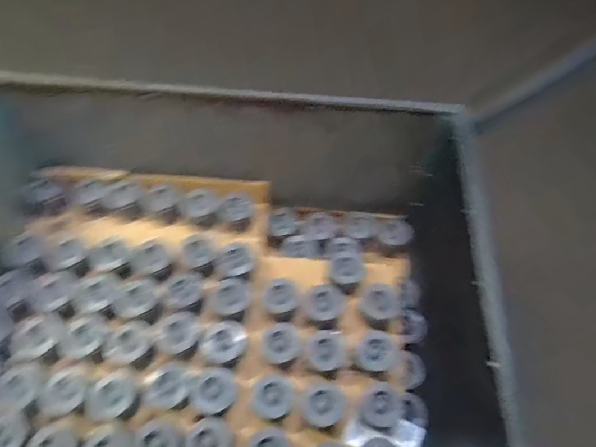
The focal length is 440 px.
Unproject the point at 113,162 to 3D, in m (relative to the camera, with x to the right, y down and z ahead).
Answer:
(-0.476, -0.159, 1.148)

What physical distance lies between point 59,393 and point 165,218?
471 mm

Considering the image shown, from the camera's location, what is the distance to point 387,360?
1018 millimetres

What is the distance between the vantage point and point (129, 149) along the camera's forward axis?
1.13m

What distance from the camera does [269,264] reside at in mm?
1163

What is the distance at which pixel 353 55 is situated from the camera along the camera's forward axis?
4.463 feet

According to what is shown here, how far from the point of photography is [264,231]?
121.2cm

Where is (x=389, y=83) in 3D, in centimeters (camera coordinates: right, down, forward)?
(25.4, -39.0, 123.9)

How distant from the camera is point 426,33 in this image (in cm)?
103.8

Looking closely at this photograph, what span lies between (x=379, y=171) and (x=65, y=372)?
961mm

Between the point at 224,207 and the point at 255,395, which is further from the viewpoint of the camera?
the point at 224,207

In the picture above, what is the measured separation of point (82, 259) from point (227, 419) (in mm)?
521

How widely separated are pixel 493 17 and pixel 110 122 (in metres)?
0.87

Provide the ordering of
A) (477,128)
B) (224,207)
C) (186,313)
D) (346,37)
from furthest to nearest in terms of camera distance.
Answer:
(346,37)
(224,207)
(186,313)
(477,128)

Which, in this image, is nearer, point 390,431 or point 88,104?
point 390,431

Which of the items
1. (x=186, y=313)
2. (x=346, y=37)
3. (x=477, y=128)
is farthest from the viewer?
(x=346, y=37)

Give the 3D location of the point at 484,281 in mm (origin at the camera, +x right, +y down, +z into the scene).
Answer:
(319, 100, 761)

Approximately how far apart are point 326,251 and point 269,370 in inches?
14.28

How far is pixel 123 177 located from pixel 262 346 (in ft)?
1.87

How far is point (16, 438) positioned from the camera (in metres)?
0.88

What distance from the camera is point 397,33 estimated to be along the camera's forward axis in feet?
3.80

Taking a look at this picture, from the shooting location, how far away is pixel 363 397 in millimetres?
975
